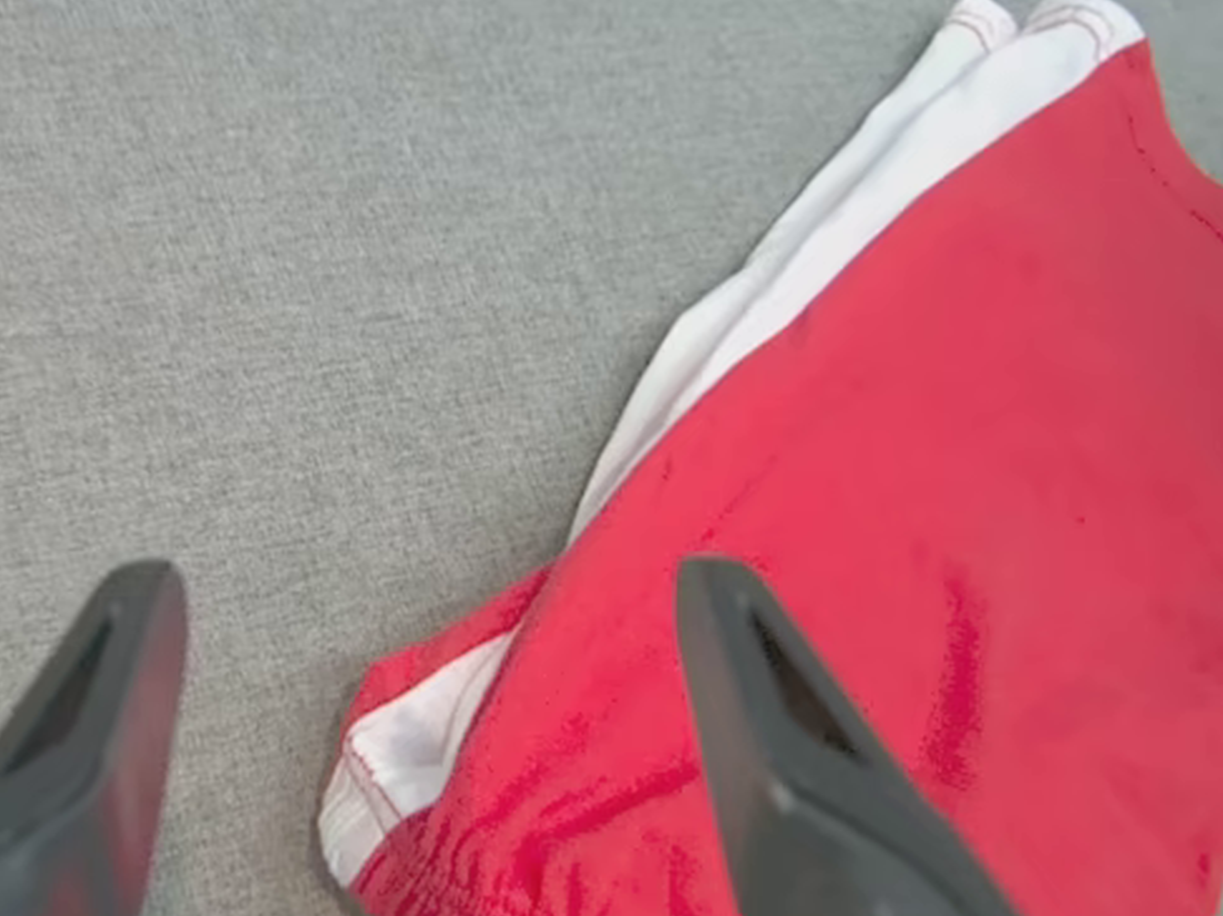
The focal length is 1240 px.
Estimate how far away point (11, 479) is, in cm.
23.5
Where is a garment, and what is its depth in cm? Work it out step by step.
Position in the image: (1025, 408)
Edge pixels: (642, 376), (1219, 883)
Size in the image = √((1219 - 642)² + (883 - 376)²) = 768 px
Actual size ≈ 16.0 cm
Depth = focal length × actual size / size in the image = 1240 × 16.0 / 768 = 25.8 cm
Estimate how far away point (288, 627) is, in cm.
23.8
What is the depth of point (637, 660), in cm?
21.5
